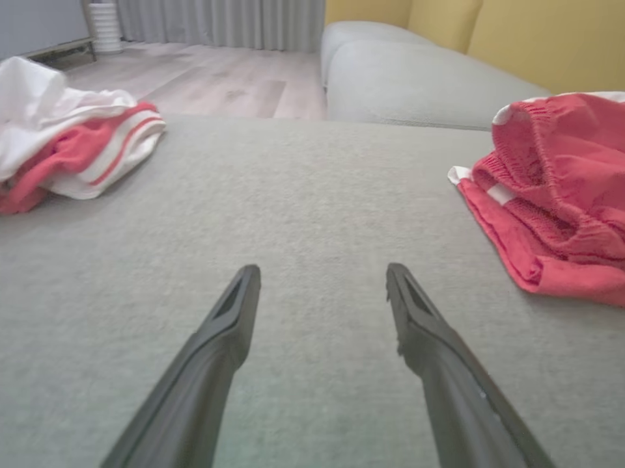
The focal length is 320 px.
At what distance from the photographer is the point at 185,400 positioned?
6.0 cm

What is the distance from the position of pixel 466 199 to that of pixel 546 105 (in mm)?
77

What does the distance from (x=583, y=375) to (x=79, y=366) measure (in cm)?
23.5

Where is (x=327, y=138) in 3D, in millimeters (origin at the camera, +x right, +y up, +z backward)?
(16, 101, -341)

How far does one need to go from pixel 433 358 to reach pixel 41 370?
165mm

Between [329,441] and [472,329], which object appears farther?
[472,329]

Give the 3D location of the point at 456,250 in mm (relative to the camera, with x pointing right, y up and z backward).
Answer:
(92, -11, -199)

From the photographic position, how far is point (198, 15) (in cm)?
317.2

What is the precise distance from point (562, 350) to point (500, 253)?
0.214 ft

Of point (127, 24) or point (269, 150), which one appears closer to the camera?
point (269, 150)

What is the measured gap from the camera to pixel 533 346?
0.499 ft

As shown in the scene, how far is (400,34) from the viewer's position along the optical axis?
174.6 centimetres

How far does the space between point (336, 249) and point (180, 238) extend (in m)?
0.10

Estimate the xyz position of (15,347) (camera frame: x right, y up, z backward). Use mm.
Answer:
(-139, -53, -144)

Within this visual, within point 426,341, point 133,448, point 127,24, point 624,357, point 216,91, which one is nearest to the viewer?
point 133,448

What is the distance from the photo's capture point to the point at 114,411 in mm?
127

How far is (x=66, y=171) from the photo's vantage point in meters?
0.22

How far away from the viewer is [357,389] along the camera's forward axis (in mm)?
135

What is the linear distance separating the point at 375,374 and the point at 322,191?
0.473 feet

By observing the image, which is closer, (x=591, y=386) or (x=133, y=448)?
(x=133, y=448)

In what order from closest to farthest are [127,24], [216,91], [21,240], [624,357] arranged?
[624,357] → [21,240] → [216,91] → [127,24]

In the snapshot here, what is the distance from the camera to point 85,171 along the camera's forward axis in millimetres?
217

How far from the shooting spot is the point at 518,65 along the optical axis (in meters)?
1.03
